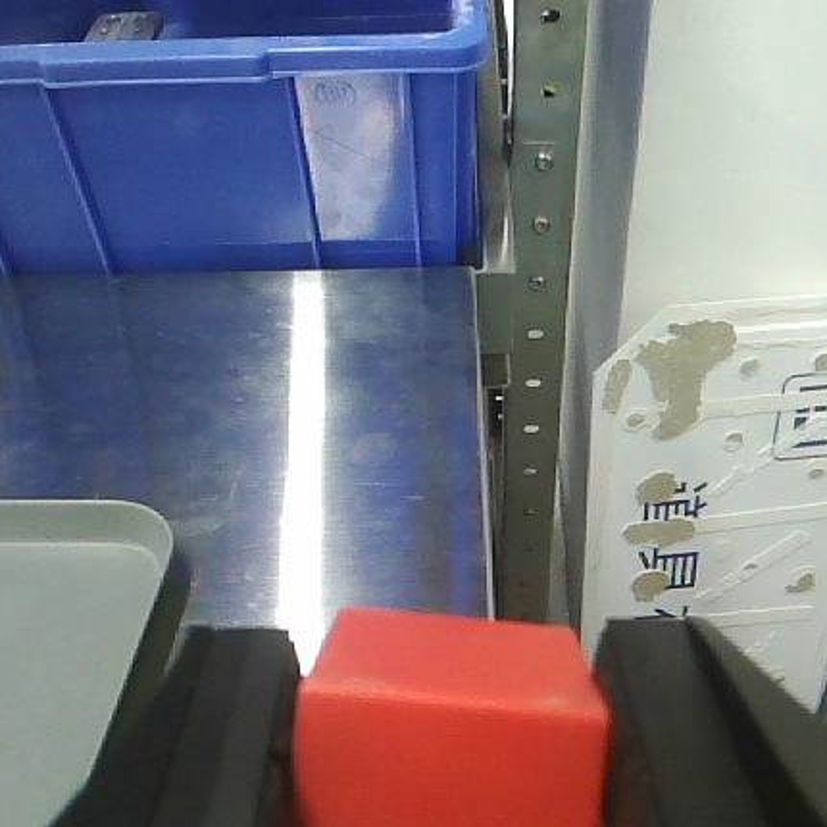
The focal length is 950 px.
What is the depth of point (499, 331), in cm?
64.7
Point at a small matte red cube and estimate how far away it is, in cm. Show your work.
Location: (449, 702)
Edge pixels: (294, 764), (605, 774)
Apparent size = √((605 - 294)² + (774 - 764)²) = 311 px
Actual size ≈ 3.1 cm
Distance = focal length · actual size / apparent size = 950 · 3.1 / 311 = 9.5 cm
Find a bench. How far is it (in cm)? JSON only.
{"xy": [218, 385], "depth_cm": 51.0}
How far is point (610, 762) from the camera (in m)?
0.098
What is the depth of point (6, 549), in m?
0.402
